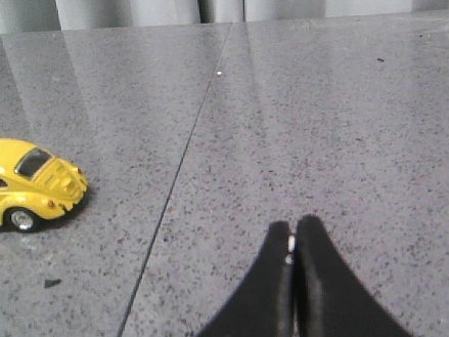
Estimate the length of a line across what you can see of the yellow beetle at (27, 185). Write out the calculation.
Actual size ≈ 5.1 cm
Opposite edges: (27, 141), (27, 230)
Apparent size = 230 - 141 = 89 px
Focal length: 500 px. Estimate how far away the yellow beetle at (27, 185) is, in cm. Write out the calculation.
Depth = focal length · actual size / apparent size = 500 · 5.1 / 89 = 28.7 cm
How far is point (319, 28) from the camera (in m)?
0.628
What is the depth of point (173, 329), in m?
0.213
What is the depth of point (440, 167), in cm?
31.6
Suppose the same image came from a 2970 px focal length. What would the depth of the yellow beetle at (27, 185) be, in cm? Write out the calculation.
Depth = focal length · actual size / apparent size = 2970 · 5.1 / 89 = 170.2 cm
